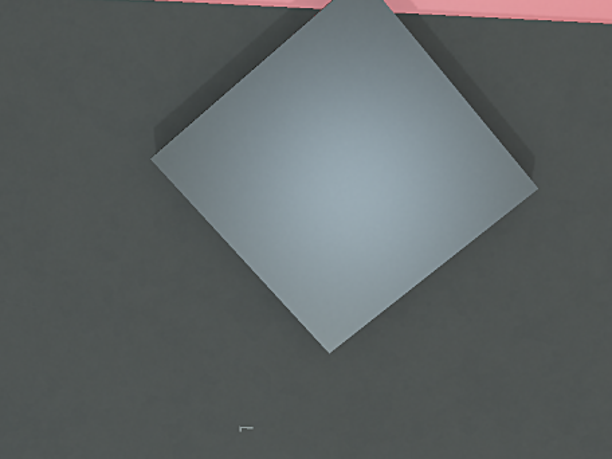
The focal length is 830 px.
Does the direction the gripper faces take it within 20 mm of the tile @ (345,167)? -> yes
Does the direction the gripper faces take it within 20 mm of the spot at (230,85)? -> no
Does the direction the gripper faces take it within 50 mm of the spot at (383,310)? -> yes
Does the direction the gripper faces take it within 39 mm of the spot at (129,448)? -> no
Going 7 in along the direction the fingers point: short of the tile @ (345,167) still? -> no
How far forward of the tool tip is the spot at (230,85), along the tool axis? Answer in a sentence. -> The approach-axis offset between the TCP and the spot at (230,85) is 11.0 cm.
